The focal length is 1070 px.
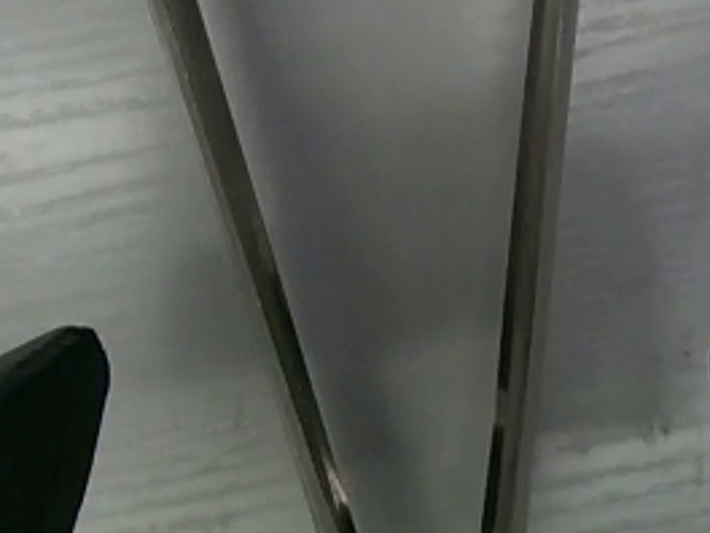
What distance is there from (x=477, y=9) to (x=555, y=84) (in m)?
0.017

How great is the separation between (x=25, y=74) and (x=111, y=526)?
0.076m

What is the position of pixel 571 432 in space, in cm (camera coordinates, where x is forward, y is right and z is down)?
(17.8, 3.7, 2.8)

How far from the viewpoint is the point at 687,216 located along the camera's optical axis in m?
0.169

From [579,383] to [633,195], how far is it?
3.3 centimetres

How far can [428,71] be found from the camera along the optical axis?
166 mm

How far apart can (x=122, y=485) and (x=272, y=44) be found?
0.078m

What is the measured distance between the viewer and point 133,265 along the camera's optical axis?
0.175 metres

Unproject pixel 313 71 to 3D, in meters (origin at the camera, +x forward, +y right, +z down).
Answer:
(0.167, -0.006, -0.031)

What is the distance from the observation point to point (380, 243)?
17.2 cm

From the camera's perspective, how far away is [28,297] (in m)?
0.177

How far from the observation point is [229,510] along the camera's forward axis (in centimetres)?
18.4

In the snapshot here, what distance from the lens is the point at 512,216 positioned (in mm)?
170

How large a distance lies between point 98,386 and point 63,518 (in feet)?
0.067

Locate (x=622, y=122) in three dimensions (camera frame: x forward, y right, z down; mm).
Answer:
(167, 43, -23)

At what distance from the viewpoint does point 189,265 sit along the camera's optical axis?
175 mm

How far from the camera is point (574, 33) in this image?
0.537ft
